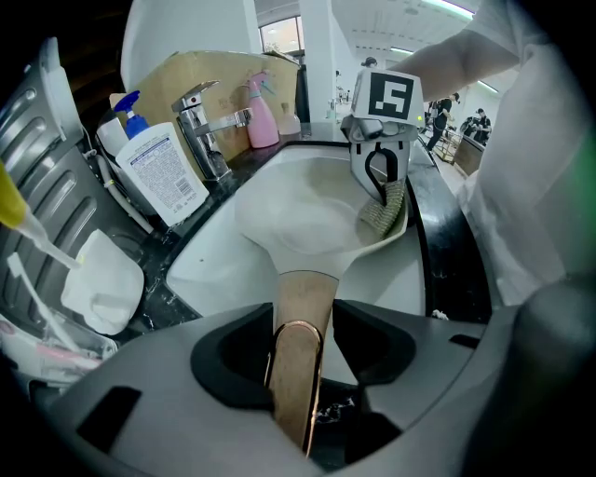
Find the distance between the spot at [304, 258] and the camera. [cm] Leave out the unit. 13.7
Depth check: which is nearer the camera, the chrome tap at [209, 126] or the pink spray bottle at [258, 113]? chrome tap
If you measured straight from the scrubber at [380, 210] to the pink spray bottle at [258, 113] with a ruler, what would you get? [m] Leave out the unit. 0.379
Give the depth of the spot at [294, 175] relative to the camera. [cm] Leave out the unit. 31.8
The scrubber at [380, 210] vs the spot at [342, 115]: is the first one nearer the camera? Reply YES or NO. YES
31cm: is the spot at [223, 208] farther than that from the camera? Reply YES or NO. NO
